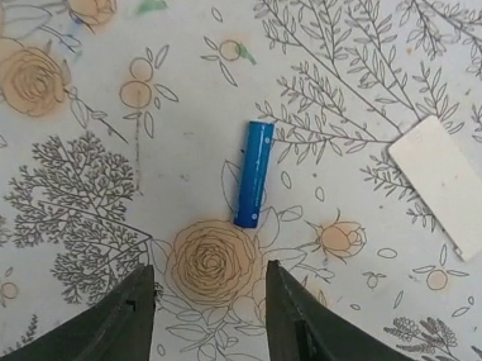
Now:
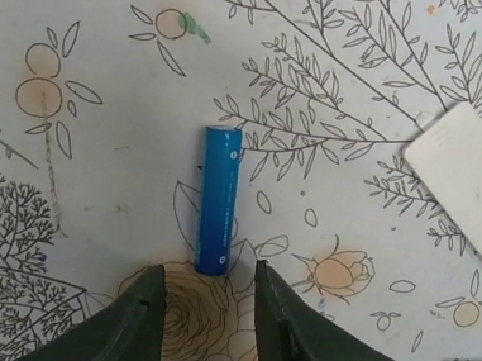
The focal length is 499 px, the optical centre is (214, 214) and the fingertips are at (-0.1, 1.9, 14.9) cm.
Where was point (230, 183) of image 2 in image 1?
[263, 162]
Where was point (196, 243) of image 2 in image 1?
[235, 205]
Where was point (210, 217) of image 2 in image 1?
[247, 186]
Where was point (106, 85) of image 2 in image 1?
[182, 89]
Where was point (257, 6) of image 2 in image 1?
[289, 42]
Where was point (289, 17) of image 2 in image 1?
[310, 50]
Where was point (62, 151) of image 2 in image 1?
[147, 132]
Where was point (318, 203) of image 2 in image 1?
[325, 183]
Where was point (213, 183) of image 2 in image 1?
[251, 162]
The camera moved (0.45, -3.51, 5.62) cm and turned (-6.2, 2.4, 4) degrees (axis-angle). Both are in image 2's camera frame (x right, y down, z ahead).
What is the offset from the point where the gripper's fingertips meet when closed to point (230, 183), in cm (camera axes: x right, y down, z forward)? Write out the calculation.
In image 1: (263, 162)
Lens distortion: small
Corrected for the turn = (263, 162) rotated by (6.2, -2.4, -4) degrees = (237, 104)
Parallax in y = 104 - 183 = -79 px
Pixels from centre = 104 - 214 = -110 px
Depth = (focal length * move down - pixels from centre * move ahead) / parallax = (499 * (-3.51) - (-110) * 5.62) / (-79) = (-1751.49 - (-618.2)) / (-79) = -1133.29 / (-79) = 14.3 cm
Right of the camera = (x - centre x) * depth / focal length = (230 - 214) * 14.3 / 499 = 0.5 cm
Down from the camera = (y - centre y) * depth / focal length = (183 - 214) * 14.3 / 499 = -0.9 cm
Offset = (right, down, depth) - fingertips = (0.5, -0.9, 14.3) - (-0.1, 1.9, 14.9) = (0.6, -2.8, -0.6) cm
Would the fingertips close on that exact spot? no
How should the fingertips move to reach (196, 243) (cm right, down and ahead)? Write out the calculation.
In image 1: (235, 205)
Lens distortion: small
Corrected for the turn = (235, 205) rotated by (6.2, -2.4, -4) degrees = (212, 150)
Parallax in y = 150 - 243 = -93 px
Pixels from centre = 150 - 214 = -64 px
Depth = (focal length * move down - pixels from centre * move ahead) / parallax = (499 * (-3.51) - (-64) * 5.62) / (-93) = (-1751.49 - (-359.68)) / (-93) = -1391.81 / (-93) = 15.0 cm
Right of the camera = (x - centre x) * depth / focal length = (196 - 214) * 15.0 / 499 = -0.5 cm
Down from the camera = (y - centre y) * depth / focal length = (243 - 214) * 15.0 / 499 = 0.9 cm
Offset = (right, down, depth) - fingertips = (-0.5, 0.9, 15.0) - (-0.1, 1.9, 14.9) = (-0.4, -1.0, 0.1) cm
Would the fingertips close on that exact spot? maybe
